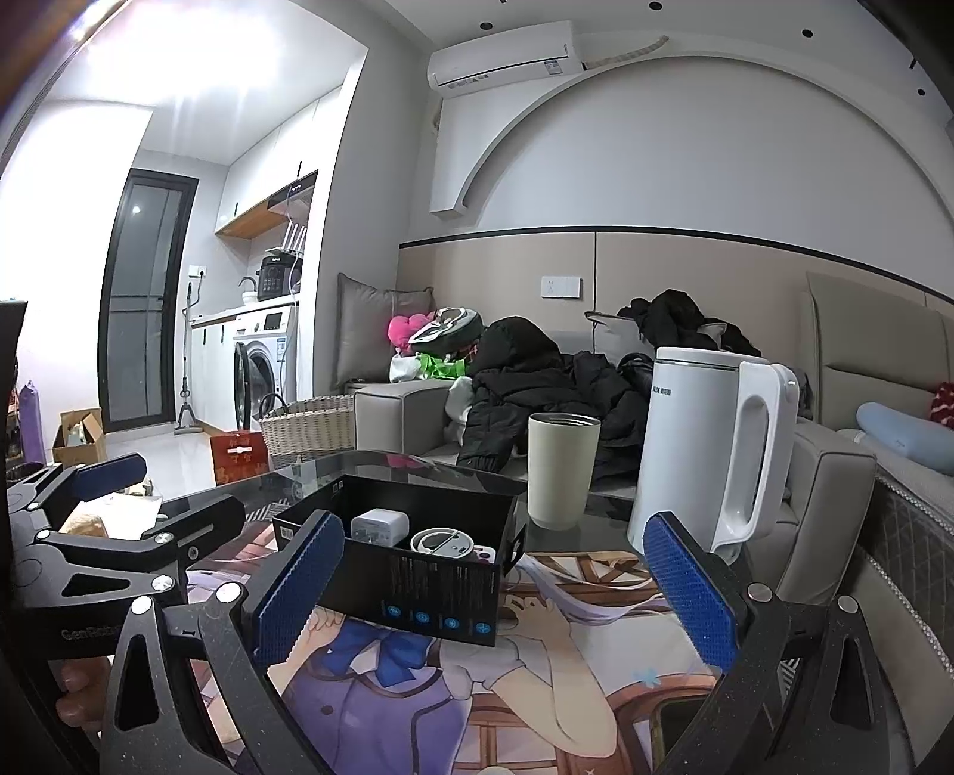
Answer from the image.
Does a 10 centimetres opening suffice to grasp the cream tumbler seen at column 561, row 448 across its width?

yes

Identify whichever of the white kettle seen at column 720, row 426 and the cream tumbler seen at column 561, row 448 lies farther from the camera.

I'd go with the cream tumbler.

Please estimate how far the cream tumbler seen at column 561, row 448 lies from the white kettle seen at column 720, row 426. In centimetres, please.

My estimate is 16.9 centimetres.

